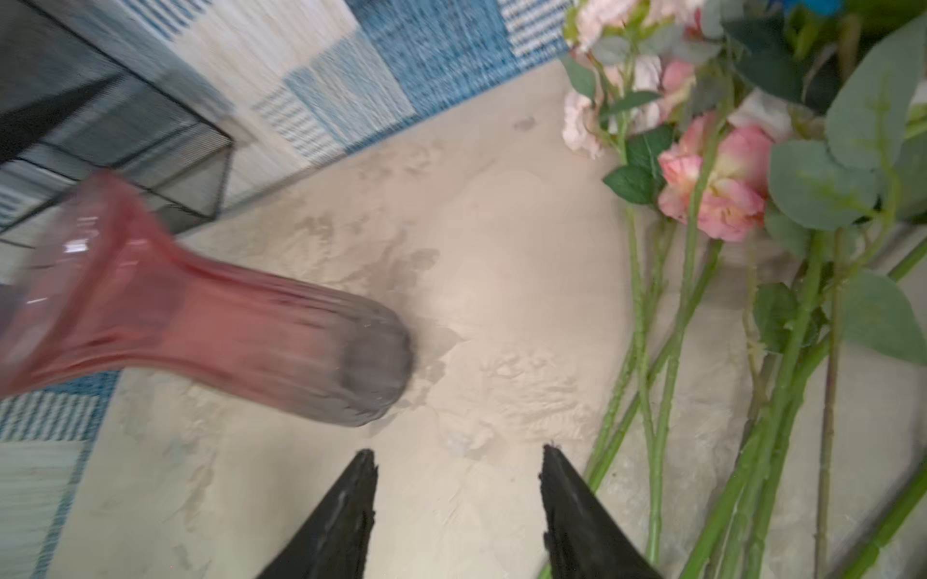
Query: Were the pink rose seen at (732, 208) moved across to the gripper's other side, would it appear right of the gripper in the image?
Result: No.
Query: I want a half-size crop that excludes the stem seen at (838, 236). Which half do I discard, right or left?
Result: Right.
